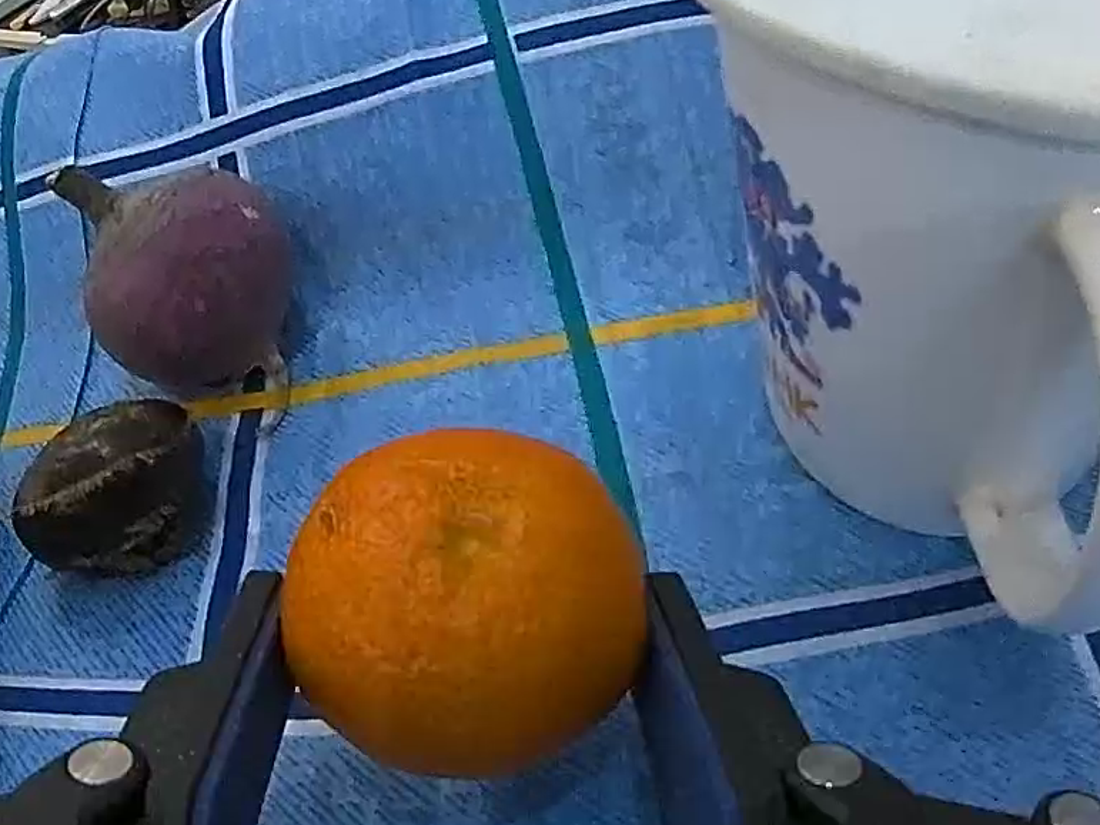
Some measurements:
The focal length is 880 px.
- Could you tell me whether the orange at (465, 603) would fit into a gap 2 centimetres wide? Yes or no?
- No
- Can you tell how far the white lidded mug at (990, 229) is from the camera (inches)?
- Looks like 3.5 inches.
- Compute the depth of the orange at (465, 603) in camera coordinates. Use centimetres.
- It's 9.5 centimetres away.
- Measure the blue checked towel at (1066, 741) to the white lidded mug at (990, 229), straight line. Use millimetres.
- Close to 88 millimetres.
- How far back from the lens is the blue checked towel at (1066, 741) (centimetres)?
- Maybe 10.8 centimetres.
